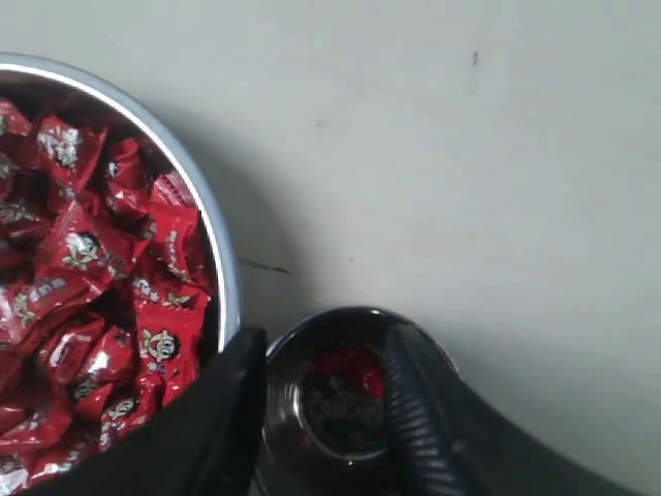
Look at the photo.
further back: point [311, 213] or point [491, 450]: point [311, 213]
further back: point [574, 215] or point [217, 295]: point [574, 215]
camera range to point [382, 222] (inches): 9.4
